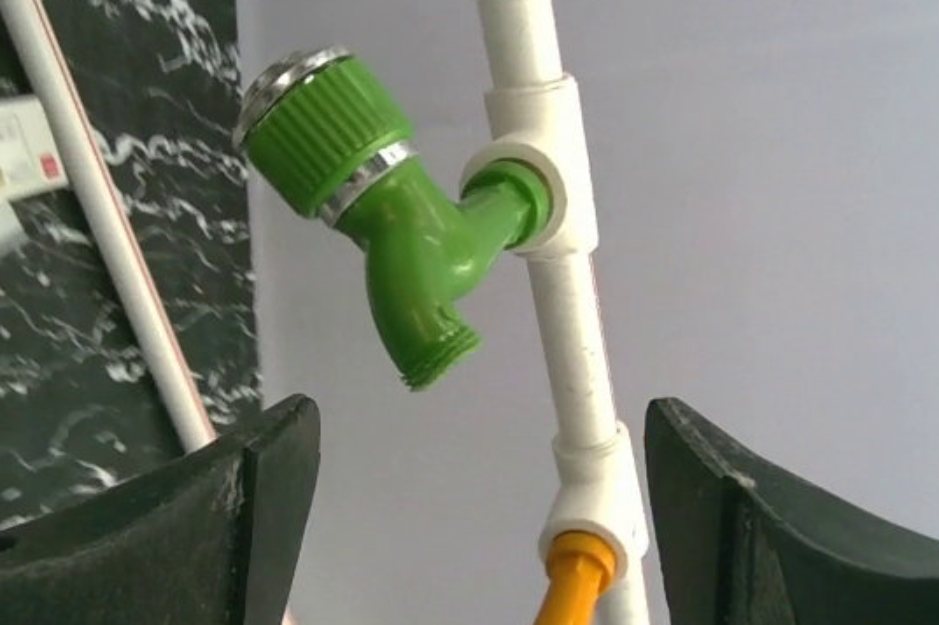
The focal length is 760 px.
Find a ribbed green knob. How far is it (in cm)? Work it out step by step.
Location: (323, 116)
Opposite edges: (256, 169), (373, 76)
Size in pixels = sqrt((373 - 256)**2 + (169 - 76)**2) = 149 px
Actual size ~ 3.6 cm
Depth = focal length * actual size / size in pixels = 760 * 3.6 / 149 = 18.4 cm
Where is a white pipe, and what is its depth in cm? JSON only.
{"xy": [179, 389], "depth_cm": 60.1}
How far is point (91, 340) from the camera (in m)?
0.549
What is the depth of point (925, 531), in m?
0.640
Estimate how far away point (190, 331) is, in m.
0.656
